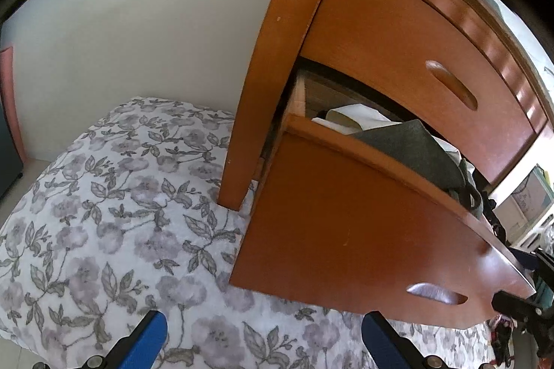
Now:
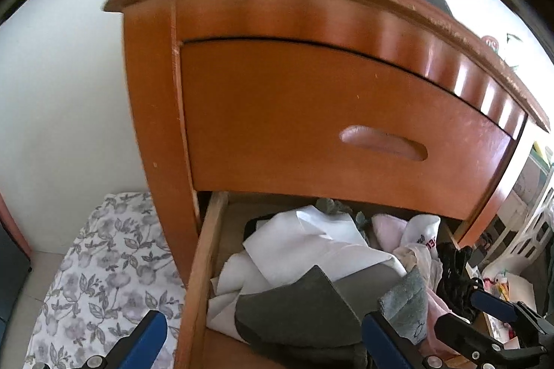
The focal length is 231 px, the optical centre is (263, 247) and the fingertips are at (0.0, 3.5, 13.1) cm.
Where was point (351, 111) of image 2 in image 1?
[437, 51]
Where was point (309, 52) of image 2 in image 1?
[420, 4]
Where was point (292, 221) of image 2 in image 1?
[371, 109]
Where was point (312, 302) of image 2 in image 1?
[417, 142]
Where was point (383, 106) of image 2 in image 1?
[457, 59]
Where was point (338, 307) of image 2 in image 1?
[437, 151]
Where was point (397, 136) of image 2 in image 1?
[461, 83]
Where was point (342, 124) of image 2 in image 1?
[428, 56]
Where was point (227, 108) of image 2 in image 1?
[357, 6]
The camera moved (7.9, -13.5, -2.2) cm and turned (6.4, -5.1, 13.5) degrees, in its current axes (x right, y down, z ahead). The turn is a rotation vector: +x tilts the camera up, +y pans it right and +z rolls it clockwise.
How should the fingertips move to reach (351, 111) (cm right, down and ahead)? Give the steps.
Same point in image 1: (437, 51)
Lens distortion: too large to triangulate
Depth ≈ 15.9 cm
Right of the camera ≈ 7.5 cm
Down from the camera ≈ -11.4 cm
Offset = (right, down, depth) - fingertips = (7.5, -11.4, 15.9) - (0.0, 3.5, 13.1) = (7.5, -14.9, 2.8) cm
Between the fingers? no
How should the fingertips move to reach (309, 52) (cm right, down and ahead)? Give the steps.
Same point in image 1: (420, 4)
Lens distortion: too large to triangulate
Depth ≈ 12.3 cm
Right of the camera ≈ 3.4 cm
Down from the camera ≈ -14.5 cm
Offset = (right, down, depth) - fingertips = (3.4, -14.5, 12.3) - (0.0, 3.5, 13.1) = (3.4, -18.0, -0.8) cm
Between the fingers? no
